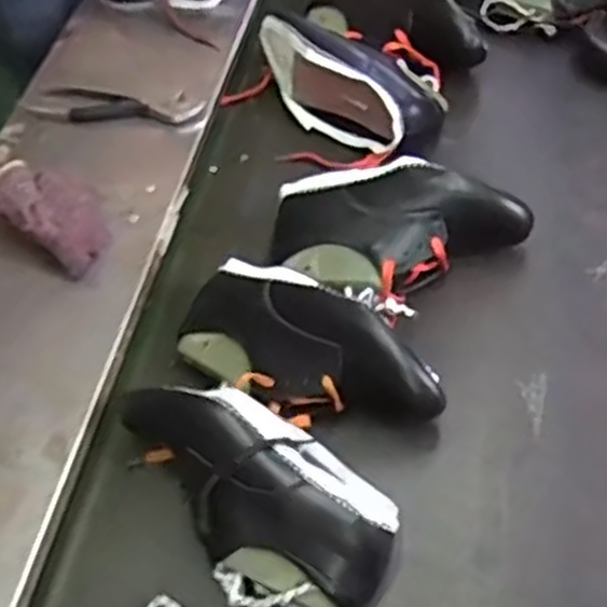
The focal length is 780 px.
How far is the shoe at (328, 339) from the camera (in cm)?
66.9
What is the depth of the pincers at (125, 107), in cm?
86.4
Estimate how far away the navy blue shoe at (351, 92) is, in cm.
88.7
